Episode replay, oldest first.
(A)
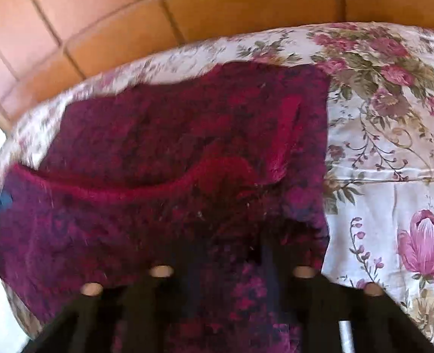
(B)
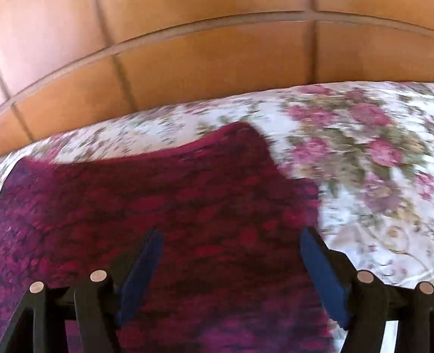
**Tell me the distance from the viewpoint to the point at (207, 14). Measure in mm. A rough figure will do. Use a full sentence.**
The point at (207, 14) has a depth from the camera of 328 mm.

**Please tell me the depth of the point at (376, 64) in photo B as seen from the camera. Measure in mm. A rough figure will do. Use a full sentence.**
Seen from the camera, the point at (376, 64) in photo B lies at a depth of 379 mm.

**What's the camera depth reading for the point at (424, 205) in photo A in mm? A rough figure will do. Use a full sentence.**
From the lens, the point at (424, 205) in photo A is about 150 mm away.

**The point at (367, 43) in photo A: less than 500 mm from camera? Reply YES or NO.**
YES.

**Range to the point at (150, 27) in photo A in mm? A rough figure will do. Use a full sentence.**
Relative to the camera, the point at (150, 27) in photo A sits at a depth of 461 mm.

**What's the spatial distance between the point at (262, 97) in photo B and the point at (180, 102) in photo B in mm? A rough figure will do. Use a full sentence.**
The 3D distance between the point at (262, 97) in photo B and the point at (180, 102) in photo B comes to 168 mm.

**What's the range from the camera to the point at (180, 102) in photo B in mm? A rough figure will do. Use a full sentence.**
The range from the camera to the point at (180, 102) in photo B is 455 mm.

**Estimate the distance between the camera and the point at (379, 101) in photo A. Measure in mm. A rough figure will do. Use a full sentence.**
Measured from the camera, the point at (379, 101) in photo A is 232 mm away.

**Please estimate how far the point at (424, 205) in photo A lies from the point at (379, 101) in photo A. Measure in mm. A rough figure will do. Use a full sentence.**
Taking depth into account, the point at (424, 205) in photo A and the point at (379, 101) in photo A are 150 mm apart.

